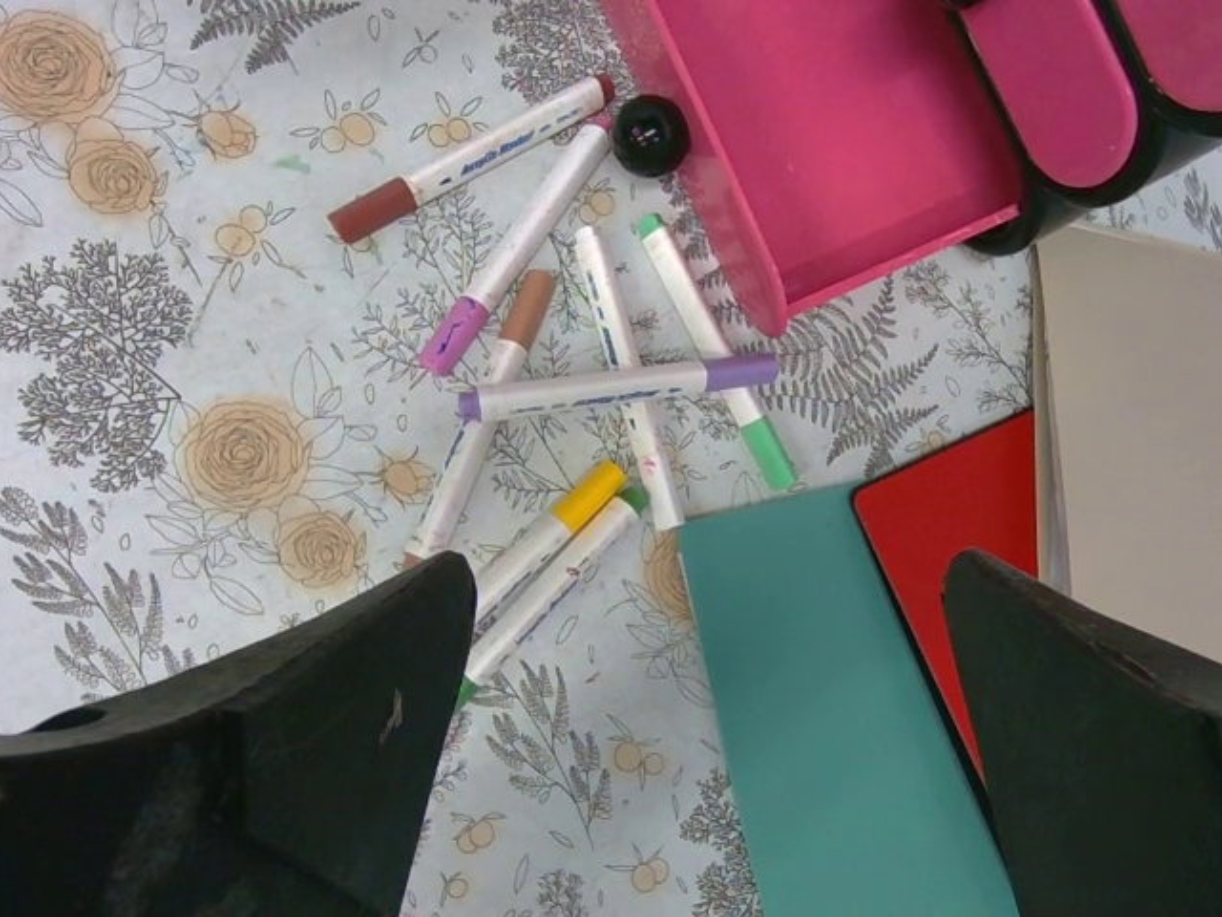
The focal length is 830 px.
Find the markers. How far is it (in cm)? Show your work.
Position in the image: (566, 392)
Edges: (458, 407), (778, 368)
Apparent size = √((778 - 458)² + (407 - 368)²) = 322 px
True size ≈ 12.3 cm
Distance = focal length · true size / apparent size = 830 · 12.3 / 322 = 31.7 cm
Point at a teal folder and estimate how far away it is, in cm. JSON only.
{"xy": [831, 726], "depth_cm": 34.1}
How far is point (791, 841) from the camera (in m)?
0.332
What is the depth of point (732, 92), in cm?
34.5
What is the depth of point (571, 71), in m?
0.335
